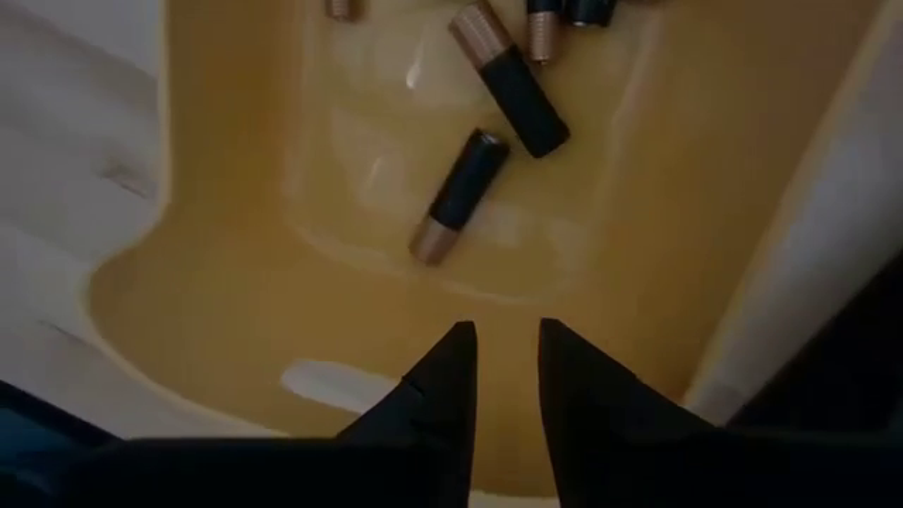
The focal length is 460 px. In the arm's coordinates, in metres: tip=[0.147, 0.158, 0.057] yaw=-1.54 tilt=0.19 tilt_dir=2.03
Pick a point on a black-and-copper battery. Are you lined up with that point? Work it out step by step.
Black-and-copper battery: at (481, 157)
Going straight down, the gripper lands at: (515, 233)
Gap right in the image ≈ -0.012 m
Gap up in the image ≈ 0.030 m
Image right, in the arm's axes = (cos(yaw), sin(yaw)) = (cos(-1.54), sin(-1.54)) = (0.031, -1.000)
Image up, in the arm's axes = (-sin(yaw), cos(yaw)) = (1.000, 0.031)
Move = gap right * image right + gap up * image up = -0.012 * (0.031, -1.000) + 0.030 * (1.000, 0.031) = (0.030, 0.013) m
Goal = tip + move = (0.147, 0.158) + (0.030, 0.013) = (0.177, 0.171) m
Distance to move = sqrt(0.030^2 + 0.013^2) = 0.033 m
Lined up (within 0.02 m)? 0.033 >= 0.02, so no
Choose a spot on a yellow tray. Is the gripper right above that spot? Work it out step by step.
Yellow tray: at (325, 112)
Going straight down, the gripper lands at: (515, 233)
Gap right in the image ≈ -0.071 m
Gap up in the image ≈ 0.041 m
Image right, in the arm's axes = (cos(yaw), sin(yaw)) = (cos(-1.54), sin(-1.54)) = (0.031, -1.000)
Image up, in the arm's axes = (-sin(yaw), cos(yaw)) = (1.000, 0.031)
Move = gap right * image right + gap up * image up = -0.071 * (0.031, -1.000) + 0.041 * (1.000, 0.031) = (0.039, 0.072) m
Goal = tip + move = (0.147, 0.158) + (0.039, 0.072) = (0.186, 0.230) m
Distance to move = sqrt(0.039^2 + 0.072^2) = 0.082 m
Lined up (within 0.02 m)? 0.082 >= 0.02, so no
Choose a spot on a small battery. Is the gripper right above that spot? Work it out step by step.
Small battery: at (538, 28)
Going straight down, the gripper lands at: (515, 233)
Gap right in the image ≈ 0.003 m
Gap up in the image ≈ 0.067 m
Image right, in the arm's axes = (cos(yaw), sin(yaw)) = (cos(-1.54), sin(-1.54)) = (0.031, -1.000)
Image up, in the arm's axes = (-sin(yaw), cos(yaw)) = (1.000, 0.031)
Move = gap right * image right + gap up * image up = 0.003 * (0.031, -1.000) + 0.067 * (1.000, 0.031) = (0.067, -0.001) m
Goal = tip + move = (0.147, 0.158) + (0.067, -0.001) = (0.214, 0.157) m
Distance to move = sqrt(0.067^2 + (-0.001)^2) = 0.067 m
Lined up (within 0.02 m)? 0.067 >= 0.02, so no
